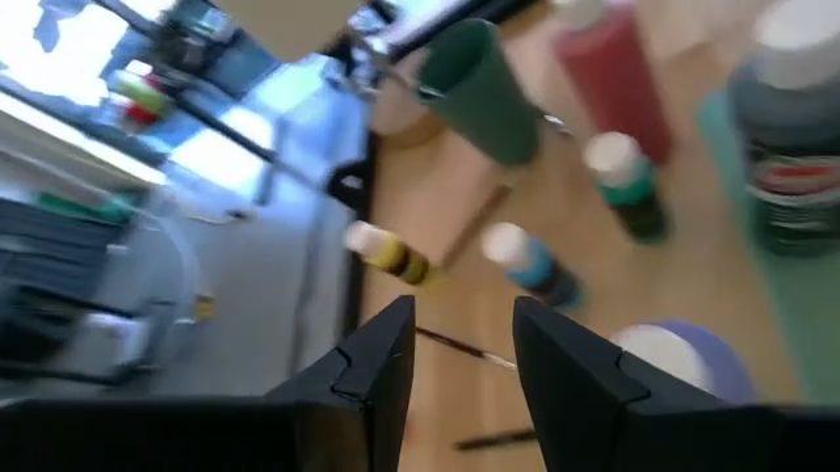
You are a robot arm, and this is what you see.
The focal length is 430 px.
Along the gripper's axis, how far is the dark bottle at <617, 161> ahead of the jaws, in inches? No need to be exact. Close to 6 in.
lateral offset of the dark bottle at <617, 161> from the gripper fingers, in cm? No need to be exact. Probably 10 cm to the right.
